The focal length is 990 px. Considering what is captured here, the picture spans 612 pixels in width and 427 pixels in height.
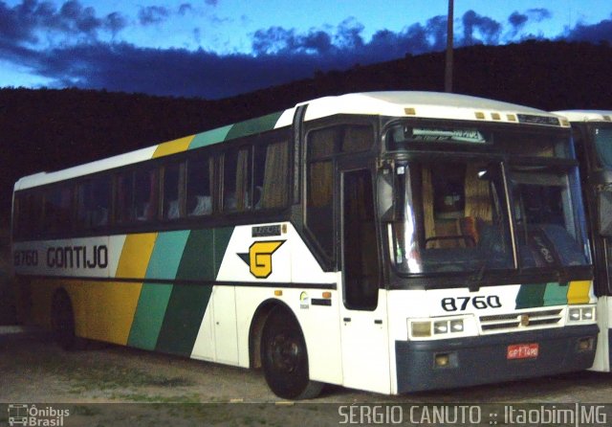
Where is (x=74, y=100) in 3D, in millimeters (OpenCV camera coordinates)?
(-13834, -6760, 59219)

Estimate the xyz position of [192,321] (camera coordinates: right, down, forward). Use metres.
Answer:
(-1.46, 1.38, 12.77)

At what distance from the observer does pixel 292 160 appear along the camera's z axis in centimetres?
1062

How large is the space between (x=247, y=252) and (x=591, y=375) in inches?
170

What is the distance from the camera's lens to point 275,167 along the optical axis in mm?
10984

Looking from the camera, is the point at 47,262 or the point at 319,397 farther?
the point at 47,262

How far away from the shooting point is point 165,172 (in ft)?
44.7

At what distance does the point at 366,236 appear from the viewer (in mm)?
9570

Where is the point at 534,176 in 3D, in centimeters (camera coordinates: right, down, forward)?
(226, -36, 982)

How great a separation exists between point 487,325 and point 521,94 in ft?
140

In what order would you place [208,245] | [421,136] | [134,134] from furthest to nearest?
[134,134] > [208,245] > [421,136]

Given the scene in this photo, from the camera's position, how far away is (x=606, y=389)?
10758 mm

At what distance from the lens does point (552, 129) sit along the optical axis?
1012 cm

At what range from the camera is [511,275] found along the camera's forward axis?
9.36m

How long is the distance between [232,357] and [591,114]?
495 centimetres

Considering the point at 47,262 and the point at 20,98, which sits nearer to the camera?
the point at 47,262

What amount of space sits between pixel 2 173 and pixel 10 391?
37.0 meters

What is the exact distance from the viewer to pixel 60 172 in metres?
17.6

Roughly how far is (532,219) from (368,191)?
64.1 inches

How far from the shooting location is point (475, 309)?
360 inches

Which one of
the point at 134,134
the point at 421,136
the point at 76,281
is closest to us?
the point at 421,136

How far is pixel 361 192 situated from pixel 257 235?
6.50 feet
